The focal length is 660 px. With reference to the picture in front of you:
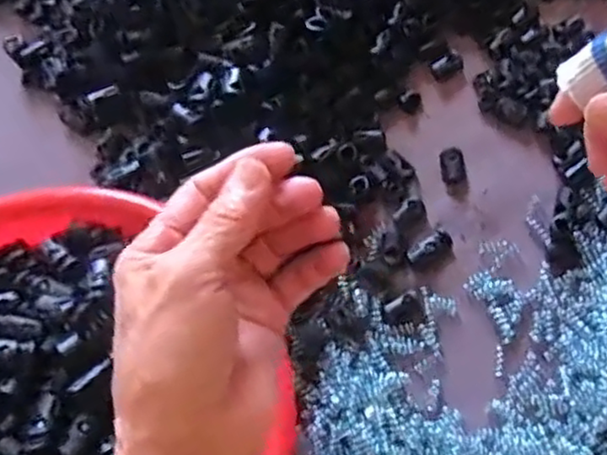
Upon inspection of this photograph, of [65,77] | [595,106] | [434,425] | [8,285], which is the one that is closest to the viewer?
[595,106]

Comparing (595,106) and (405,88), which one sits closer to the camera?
(595,106)

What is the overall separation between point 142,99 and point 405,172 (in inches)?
6.34

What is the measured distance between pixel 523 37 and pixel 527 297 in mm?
165

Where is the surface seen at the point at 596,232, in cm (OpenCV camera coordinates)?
(16.9, 0.4, 35.8)

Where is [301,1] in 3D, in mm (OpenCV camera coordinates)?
(1, -134, 394)

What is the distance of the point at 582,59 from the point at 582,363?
166 mm

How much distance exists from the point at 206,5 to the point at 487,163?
0.188m

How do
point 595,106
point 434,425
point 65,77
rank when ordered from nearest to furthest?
point 595,106 → point 434,425 → point 65,77

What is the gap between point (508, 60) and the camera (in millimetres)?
396

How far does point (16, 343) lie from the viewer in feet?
1.213

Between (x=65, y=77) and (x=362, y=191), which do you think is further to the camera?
(x=65, y=77)

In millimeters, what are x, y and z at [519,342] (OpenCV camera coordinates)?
(121, 65, 356)

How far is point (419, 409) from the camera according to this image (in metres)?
0.357

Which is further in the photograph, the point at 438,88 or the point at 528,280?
the point at 438,88

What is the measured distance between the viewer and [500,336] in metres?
0.359

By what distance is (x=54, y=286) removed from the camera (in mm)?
390

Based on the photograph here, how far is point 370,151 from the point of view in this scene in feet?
1.294

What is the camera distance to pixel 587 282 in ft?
1.157

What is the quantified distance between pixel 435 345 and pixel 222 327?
0.153 meters

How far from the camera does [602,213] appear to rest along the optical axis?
359 millimetres

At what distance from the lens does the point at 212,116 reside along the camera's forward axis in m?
0.394

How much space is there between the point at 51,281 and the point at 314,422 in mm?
160
